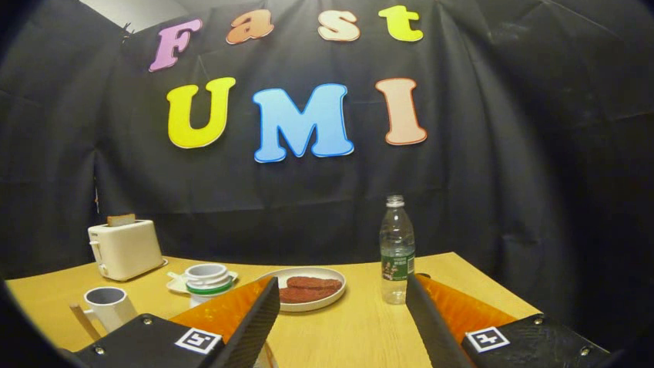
The camera's distance to pixel x=444, y=335 comes out to seven centimetres.
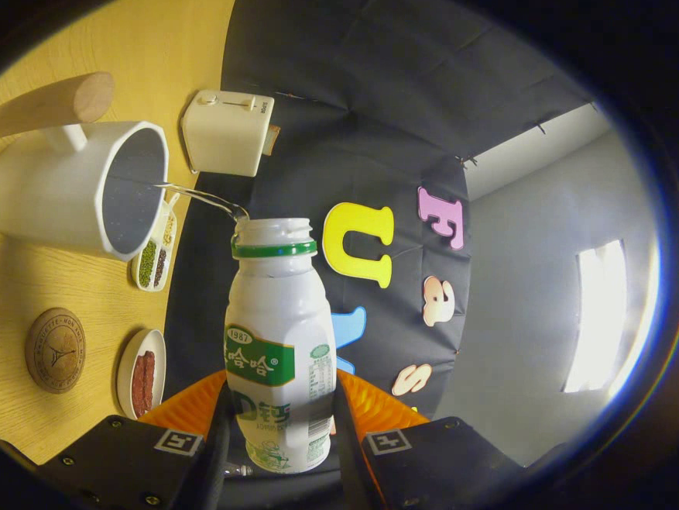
The camera's distance to the cup seen at x=84, y=188 comes out to six centimetres.
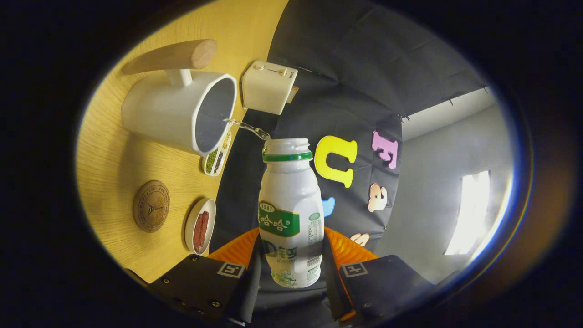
The camera's distance to the white cup seen at x=180, y=111 comes out to seven centimetres.
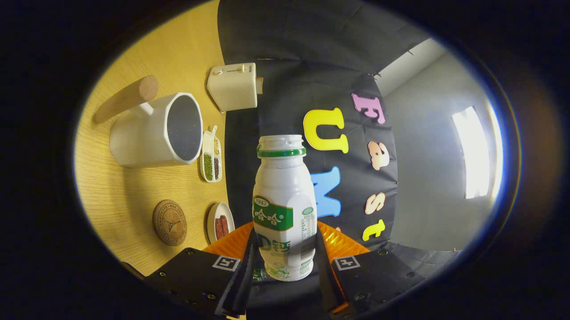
The camera's distance to the uncapped bottle seen at x=284, y=209 comes out to nine centimetres.
